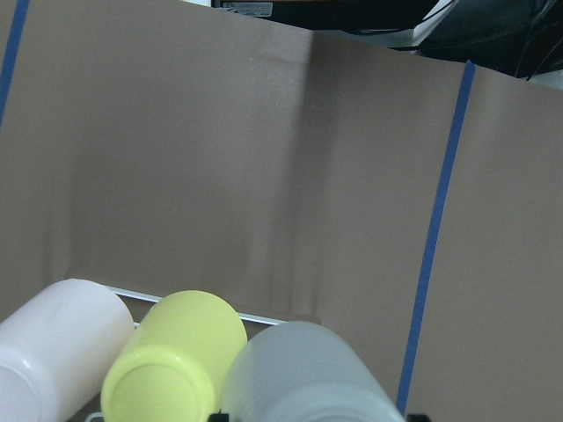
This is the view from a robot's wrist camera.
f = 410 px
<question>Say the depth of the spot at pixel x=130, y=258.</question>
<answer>35.5 cm.</answer>
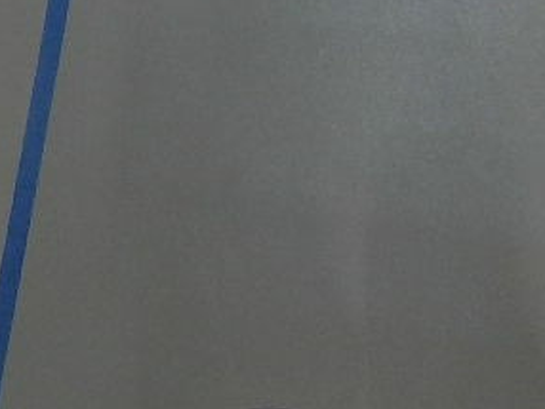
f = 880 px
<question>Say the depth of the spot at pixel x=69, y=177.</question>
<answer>39.6 cm.</answer>
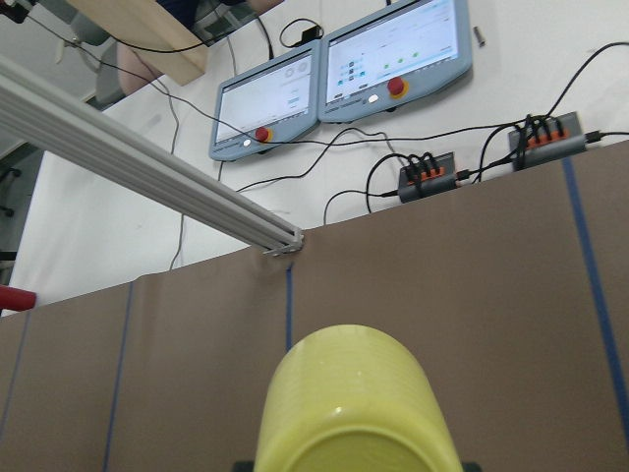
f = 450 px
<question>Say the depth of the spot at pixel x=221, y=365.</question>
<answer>72.6 cm.</answer>
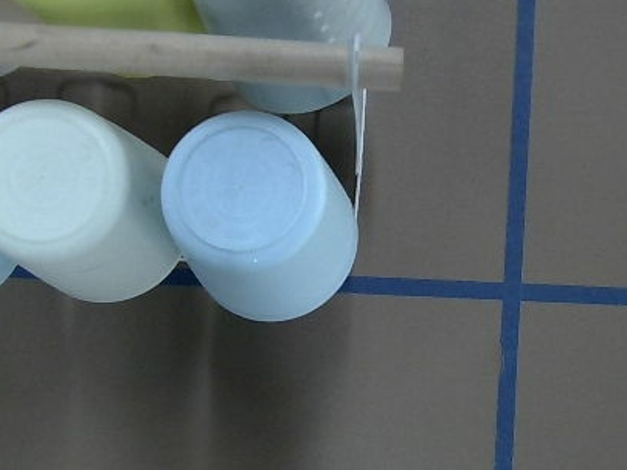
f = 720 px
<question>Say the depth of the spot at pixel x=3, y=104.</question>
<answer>41.1 cm.</answer>
